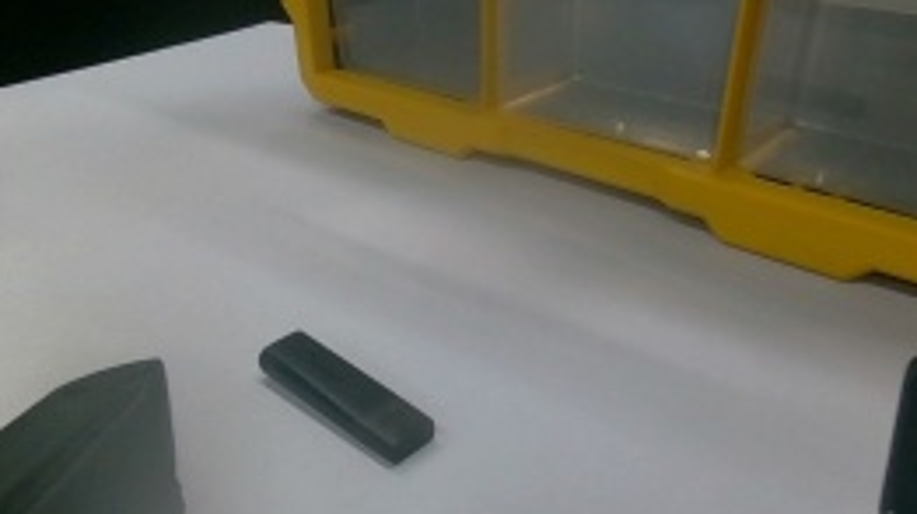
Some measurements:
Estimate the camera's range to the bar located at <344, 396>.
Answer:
0.216 metres
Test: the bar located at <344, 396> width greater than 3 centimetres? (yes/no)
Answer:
No
